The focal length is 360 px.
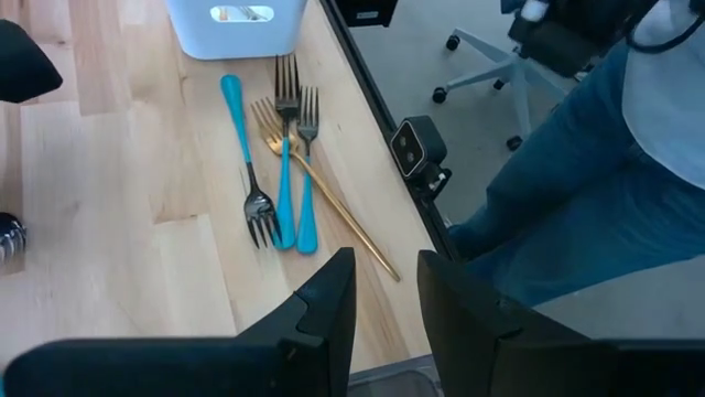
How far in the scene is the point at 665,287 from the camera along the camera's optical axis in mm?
1384

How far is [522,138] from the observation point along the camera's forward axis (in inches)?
63.06

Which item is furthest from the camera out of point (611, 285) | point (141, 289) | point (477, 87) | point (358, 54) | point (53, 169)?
point (477, 87)

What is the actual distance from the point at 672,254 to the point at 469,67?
4.530 ft

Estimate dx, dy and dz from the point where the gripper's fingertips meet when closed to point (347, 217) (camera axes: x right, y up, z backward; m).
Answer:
(-0.017, 0.005, -0.219)

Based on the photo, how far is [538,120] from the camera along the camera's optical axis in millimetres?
1671

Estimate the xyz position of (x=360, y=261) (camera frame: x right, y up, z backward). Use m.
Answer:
(0.005, -0.053, -0.318)

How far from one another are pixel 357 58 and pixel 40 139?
0.322 meters

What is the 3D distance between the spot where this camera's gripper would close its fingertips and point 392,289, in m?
0.213

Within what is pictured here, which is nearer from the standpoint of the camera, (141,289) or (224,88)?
(141,289)

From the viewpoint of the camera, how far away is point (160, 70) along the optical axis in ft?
1.186

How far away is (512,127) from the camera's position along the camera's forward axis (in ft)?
5.343

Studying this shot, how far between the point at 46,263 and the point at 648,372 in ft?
1.144

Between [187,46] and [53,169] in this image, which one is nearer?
[53,169]

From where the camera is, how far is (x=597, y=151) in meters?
0.665

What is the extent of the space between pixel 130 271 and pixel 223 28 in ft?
0.780

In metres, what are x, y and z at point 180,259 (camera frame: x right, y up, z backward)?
(-0.141, -0.046, -0.286)

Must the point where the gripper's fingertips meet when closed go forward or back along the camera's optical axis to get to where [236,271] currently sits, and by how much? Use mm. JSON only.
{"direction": "forward", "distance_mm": 182}

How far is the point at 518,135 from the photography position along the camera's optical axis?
161.5cm

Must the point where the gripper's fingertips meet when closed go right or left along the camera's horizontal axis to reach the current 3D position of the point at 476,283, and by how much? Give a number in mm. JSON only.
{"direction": "right", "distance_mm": 17}

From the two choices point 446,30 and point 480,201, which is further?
point 446,30

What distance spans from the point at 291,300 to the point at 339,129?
31.9 centimetres

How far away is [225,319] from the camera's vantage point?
0.274m

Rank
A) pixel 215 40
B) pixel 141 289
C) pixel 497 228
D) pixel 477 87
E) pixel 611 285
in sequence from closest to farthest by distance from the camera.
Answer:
1. pixel 141 289
2. pixel 215 40
3. pixel 497 228
4. pixel 611 285
5. pixel 477 87

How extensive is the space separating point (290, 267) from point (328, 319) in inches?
9.71

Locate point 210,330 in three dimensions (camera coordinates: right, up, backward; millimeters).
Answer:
(-109, -97, -269)

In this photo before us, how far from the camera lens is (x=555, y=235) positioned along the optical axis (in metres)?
0.758
